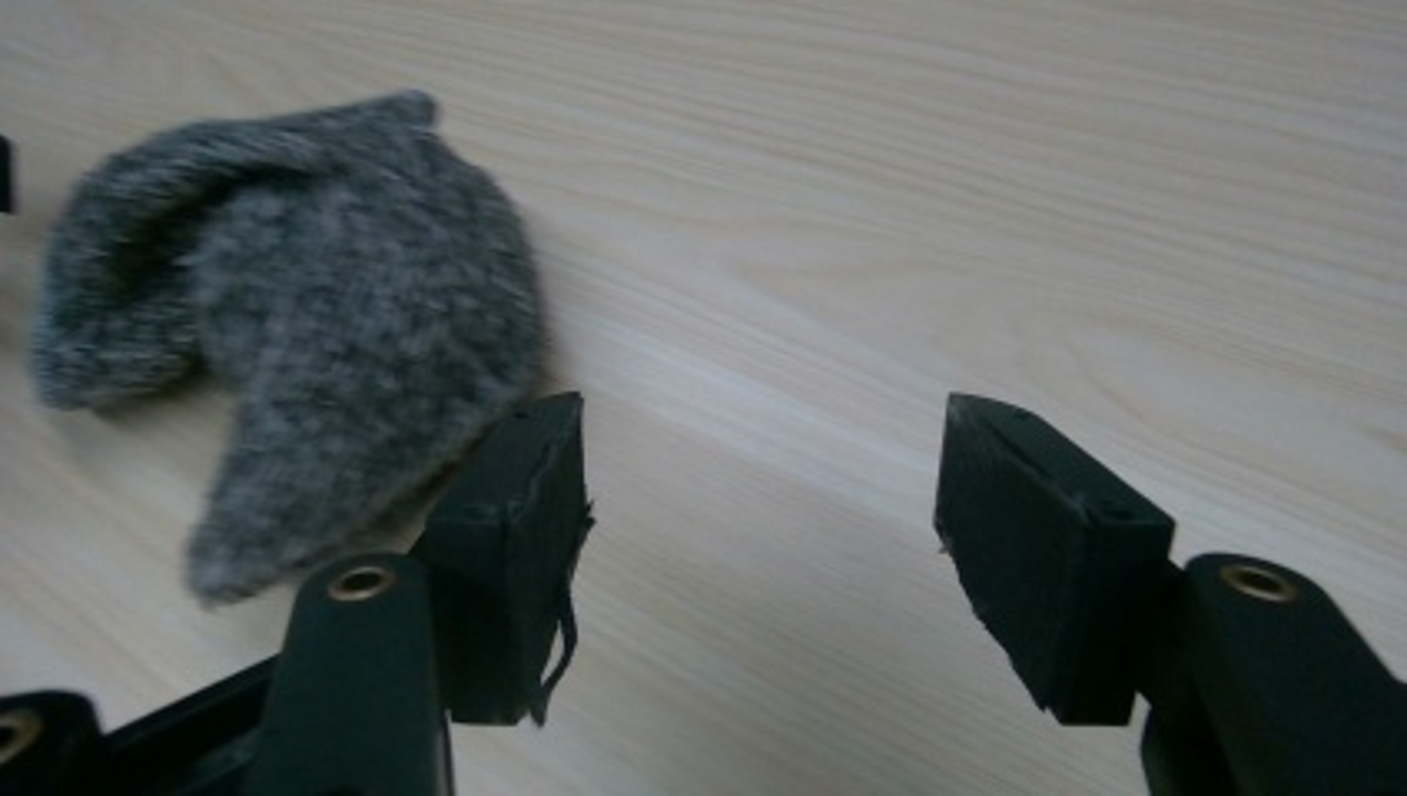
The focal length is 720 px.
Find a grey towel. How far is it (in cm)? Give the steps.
Location: (290, 250)
Edges: (148, 141), (426, 488)
Span in the image = sqrt((426 - 148)^2 + (488 - 141)^2) = 445 px
Physical span ≈ 10.1 cm
Depth = focal length * physical span / span in the image = 720 * 10.1 / 445 = 16.3 cm
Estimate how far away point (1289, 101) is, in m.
0.228
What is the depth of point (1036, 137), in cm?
23.0
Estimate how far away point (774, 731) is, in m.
0.145
